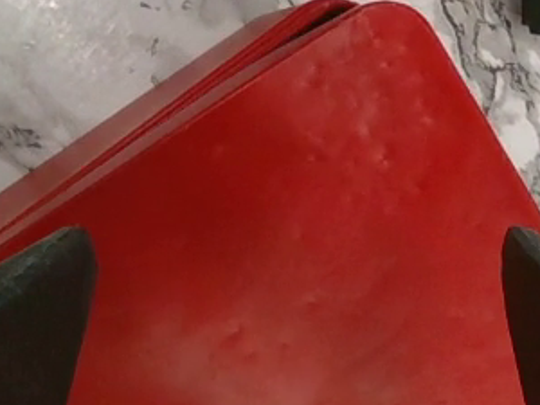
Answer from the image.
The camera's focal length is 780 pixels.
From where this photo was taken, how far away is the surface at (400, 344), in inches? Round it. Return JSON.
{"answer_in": 9}
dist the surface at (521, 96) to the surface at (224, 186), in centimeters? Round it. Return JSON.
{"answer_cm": 17}
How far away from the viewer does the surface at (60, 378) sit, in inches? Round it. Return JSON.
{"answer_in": 5}
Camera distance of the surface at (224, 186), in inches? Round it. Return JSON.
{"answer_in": 7}
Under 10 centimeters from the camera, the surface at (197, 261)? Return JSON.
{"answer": false}
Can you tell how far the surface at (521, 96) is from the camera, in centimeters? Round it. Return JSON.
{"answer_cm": 30}
